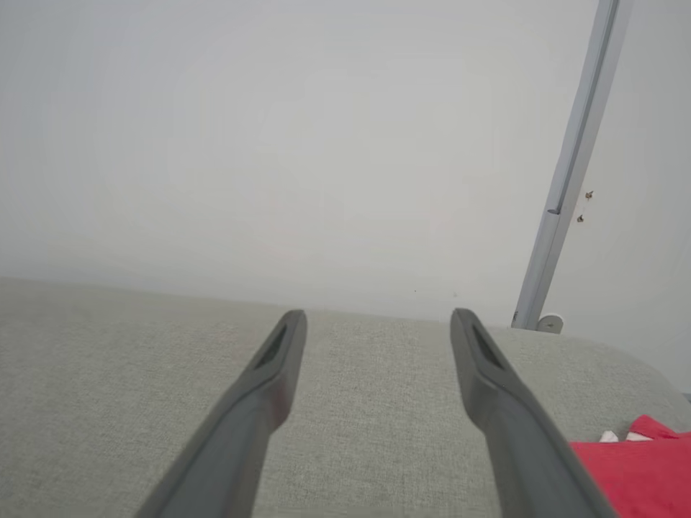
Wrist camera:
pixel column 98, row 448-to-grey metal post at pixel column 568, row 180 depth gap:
9.2 inches
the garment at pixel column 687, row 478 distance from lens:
7.7 inches
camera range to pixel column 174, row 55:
18.5 inches
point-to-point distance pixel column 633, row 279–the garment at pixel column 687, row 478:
18.1 inches
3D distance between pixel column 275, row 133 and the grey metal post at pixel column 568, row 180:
16.7 inches
